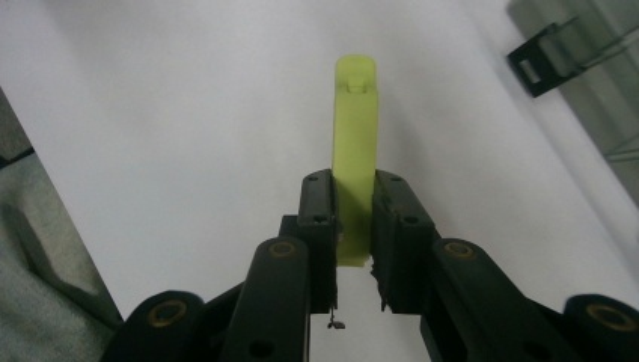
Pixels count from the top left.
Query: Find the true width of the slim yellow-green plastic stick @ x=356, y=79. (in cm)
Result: 1.0 cm
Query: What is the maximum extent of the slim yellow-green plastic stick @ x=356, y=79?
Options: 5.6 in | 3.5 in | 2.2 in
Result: 2.2 in
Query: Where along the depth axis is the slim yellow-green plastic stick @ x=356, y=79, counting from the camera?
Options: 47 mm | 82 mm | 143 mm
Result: 82 mm
